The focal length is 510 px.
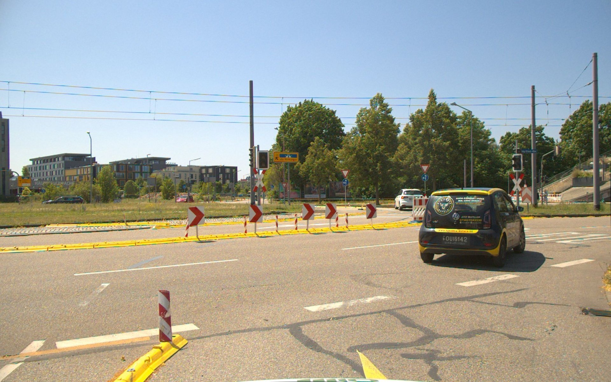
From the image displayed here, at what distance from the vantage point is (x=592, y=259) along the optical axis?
10.7 meters

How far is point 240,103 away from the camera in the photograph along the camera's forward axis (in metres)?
33.7

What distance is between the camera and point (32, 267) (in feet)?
32.9

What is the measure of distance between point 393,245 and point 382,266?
11.4 feet

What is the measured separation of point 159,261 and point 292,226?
29.6ft

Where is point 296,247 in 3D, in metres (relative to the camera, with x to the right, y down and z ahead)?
(-0.35, 1.44, 12.95)

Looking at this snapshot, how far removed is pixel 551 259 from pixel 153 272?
8.02 meters

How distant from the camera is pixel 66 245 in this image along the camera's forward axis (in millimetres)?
13616

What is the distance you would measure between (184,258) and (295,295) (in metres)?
4.40

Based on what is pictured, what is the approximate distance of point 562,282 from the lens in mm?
8317

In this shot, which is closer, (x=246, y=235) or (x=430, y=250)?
(x=430, y=250)

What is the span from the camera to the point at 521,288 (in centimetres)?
801

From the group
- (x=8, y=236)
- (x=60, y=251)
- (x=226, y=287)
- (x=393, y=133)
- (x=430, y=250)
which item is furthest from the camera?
(x=393, y=133)

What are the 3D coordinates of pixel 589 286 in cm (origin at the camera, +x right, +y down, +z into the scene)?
(438, 147, 807)

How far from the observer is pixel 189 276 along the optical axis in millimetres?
8836

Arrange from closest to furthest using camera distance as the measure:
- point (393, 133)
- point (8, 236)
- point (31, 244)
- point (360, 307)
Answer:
point (360, 307) < point (31, 244) < point (8, 236) < point (393, 133)

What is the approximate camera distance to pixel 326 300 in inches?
279

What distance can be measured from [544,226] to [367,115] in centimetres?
4697

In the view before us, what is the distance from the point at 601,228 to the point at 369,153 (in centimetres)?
4376

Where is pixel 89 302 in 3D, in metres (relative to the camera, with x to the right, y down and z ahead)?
(-3.00, 1.48, 6.98)

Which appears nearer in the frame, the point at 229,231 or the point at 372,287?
the point at 372,287

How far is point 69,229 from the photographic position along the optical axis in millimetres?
17734

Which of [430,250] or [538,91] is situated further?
[538,91]
